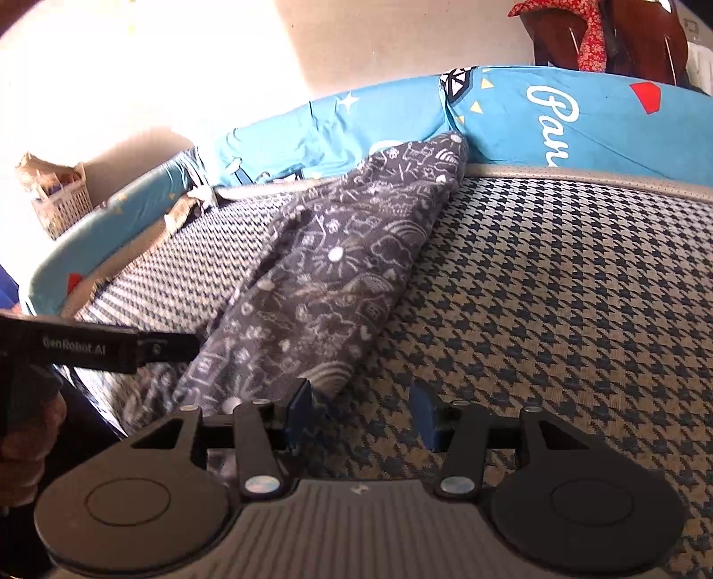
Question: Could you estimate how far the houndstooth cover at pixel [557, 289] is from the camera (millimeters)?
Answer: 260 mm

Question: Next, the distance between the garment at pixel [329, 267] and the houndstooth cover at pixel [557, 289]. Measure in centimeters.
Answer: 21.7 cm

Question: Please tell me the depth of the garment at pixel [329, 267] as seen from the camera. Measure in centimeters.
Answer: 32.4 cm

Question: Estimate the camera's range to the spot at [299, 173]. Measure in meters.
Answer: 0.630 m

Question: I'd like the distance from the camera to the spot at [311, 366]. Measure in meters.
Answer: 0.237 m

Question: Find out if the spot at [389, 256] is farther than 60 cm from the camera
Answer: no

